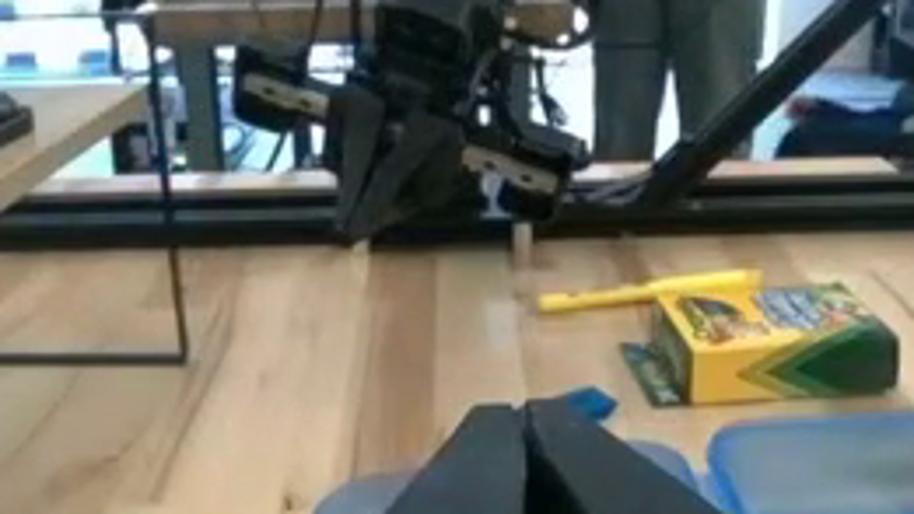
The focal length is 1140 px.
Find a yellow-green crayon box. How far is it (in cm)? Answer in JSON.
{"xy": [786, 344], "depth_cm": 53.8}
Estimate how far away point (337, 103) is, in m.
0.58
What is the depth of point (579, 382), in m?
0.56
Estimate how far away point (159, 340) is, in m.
0.62
